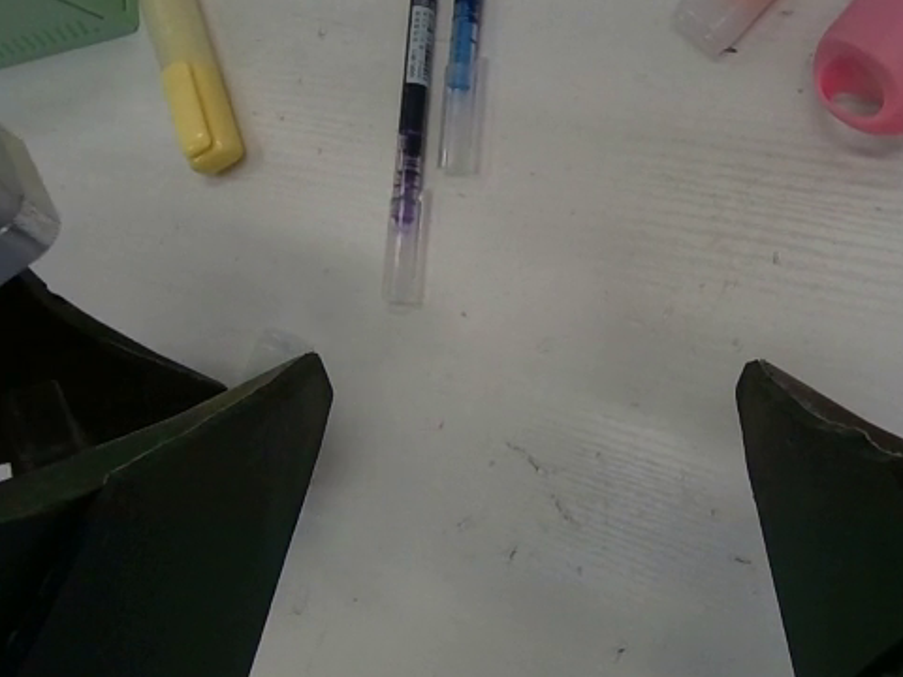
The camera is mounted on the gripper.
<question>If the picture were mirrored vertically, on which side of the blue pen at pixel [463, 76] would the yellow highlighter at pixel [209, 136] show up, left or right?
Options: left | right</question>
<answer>left</answer>
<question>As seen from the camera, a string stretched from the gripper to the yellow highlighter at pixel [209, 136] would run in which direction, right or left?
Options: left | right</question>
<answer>left</answer>
